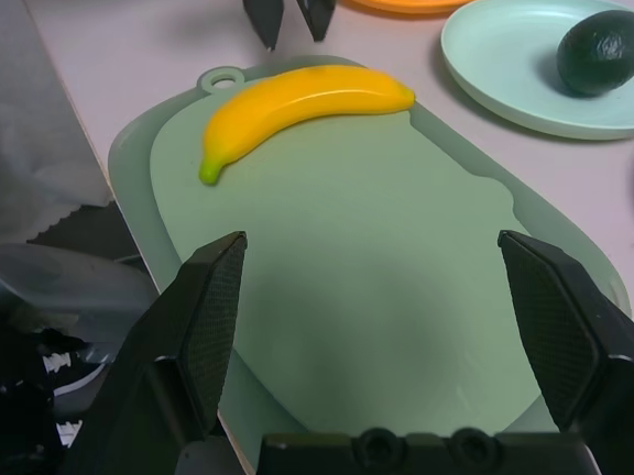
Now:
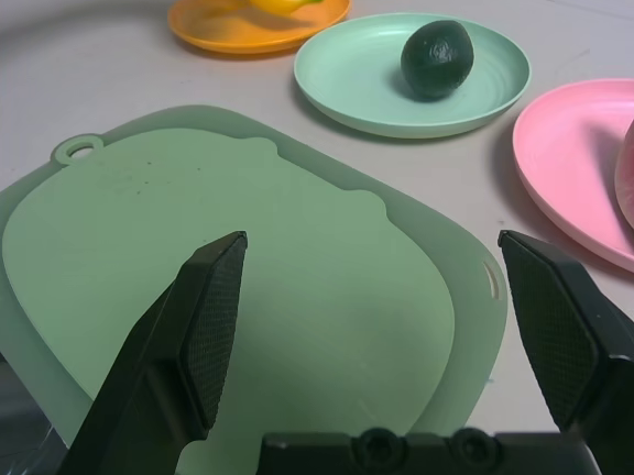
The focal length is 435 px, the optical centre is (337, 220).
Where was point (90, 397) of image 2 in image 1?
hidden
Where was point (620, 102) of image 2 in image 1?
out of view
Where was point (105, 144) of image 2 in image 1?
[245, 80]
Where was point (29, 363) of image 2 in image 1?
[162, 268]
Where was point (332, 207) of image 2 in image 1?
[457, 189]
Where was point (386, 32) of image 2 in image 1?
[544, 12]
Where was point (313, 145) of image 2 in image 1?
[446, 121]
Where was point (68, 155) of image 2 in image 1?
[212, 84]
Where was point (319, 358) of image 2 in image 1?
[421, 334]
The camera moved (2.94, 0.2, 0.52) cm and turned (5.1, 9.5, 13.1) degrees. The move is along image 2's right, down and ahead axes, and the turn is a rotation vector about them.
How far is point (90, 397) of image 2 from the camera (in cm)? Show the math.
In image 1: hidden, so can't triangulate
Estimated depth ≈ 20.7 cm
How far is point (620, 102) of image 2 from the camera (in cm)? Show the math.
In image 1: out of view, so can't triangulate
Estimated depth ≈ 32.7 cm
